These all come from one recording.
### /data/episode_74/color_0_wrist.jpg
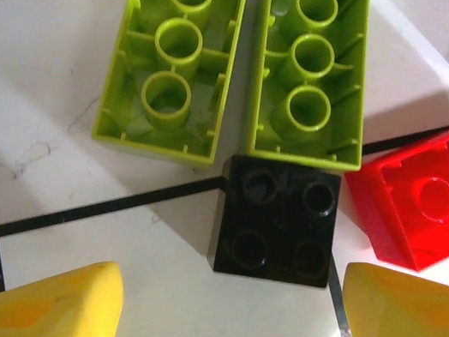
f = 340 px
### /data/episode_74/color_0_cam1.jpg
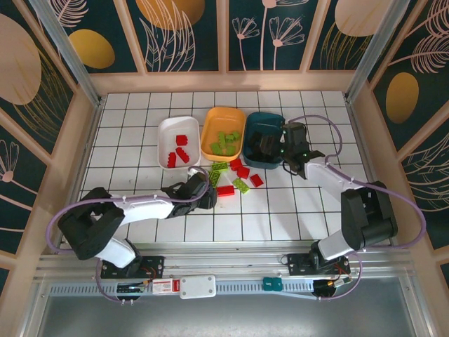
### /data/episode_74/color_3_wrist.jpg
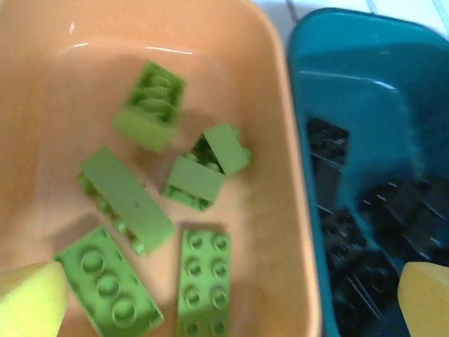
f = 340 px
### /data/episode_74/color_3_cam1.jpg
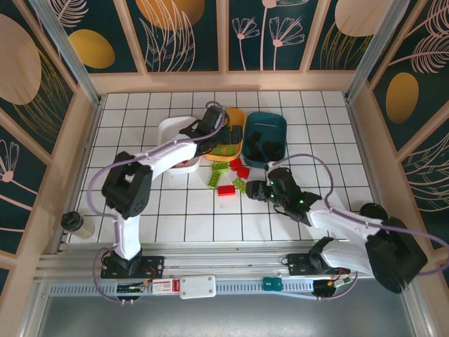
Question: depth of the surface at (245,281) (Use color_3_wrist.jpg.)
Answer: 22.3 centimetres.

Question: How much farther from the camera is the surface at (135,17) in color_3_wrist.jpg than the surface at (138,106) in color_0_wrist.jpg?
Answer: 12.3 centimetres.

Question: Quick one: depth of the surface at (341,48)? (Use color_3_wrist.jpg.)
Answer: 26.9 centimetres.

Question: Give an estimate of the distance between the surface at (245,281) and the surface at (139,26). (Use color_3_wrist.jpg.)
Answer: 19.0 centimetres.

